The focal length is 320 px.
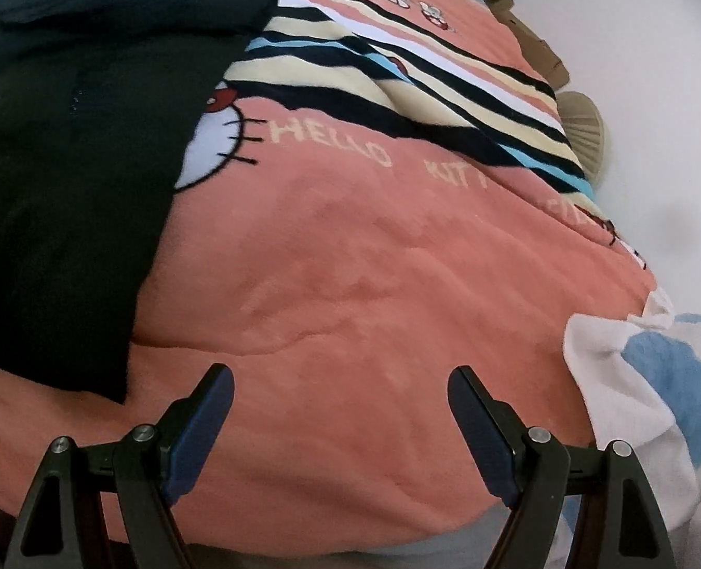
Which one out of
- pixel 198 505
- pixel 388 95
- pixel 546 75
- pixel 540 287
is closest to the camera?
pixel 198 505

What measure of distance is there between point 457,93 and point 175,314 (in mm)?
447

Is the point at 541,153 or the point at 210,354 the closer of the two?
the point at 210,354

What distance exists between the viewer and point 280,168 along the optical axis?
18.9cm

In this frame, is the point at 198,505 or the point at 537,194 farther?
the point at 537,194

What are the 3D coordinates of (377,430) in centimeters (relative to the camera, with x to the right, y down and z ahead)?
(1.4, 7.4, 15.0)

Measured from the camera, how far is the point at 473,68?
1.457ft

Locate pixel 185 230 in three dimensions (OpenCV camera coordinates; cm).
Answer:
(-9.0, -2.9, 15.6)

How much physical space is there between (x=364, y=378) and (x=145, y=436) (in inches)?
4.71

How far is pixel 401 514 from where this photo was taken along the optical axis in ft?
0.418

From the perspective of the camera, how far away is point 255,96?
207 mm

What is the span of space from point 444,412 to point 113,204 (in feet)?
0.668

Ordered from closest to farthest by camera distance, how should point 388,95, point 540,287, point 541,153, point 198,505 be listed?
1. point 198,505
2. point 540,287
3. point 388,95
4. point 541,153

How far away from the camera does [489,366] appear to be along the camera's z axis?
7.28 inches

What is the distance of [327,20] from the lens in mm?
315

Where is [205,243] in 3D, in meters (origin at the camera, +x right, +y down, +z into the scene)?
(-0.078, -0.022, 0.160)

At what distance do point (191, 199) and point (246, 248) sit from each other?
0.146ft

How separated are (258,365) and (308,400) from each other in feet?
0.102

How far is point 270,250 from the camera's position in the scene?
176mm

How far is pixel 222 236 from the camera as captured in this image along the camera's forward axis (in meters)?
0.165

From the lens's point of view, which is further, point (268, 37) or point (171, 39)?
point (268, 37)

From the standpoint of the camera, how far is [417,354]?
18.2 centimetres

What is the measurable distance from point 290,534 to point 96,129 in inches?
8.91
